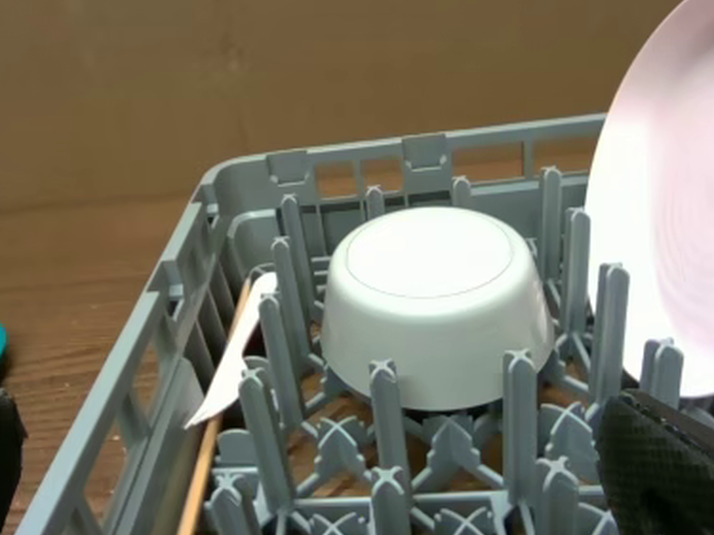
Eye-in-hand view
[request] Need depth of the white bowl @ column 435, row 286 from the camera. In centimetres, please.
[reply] ~27.4 cm
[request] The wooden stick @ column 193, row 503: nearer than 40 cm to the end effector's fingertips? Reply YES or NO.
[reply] YES
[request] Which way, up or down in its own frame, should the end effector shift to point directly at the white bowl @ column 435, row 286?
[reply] Down
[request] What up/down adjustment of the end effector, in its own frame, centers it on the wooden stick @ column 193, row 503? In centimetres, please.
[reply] Down by 16.8 cm
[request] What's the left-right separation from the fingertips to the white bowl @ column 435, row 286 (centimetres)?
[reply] Right by 5.5 cm
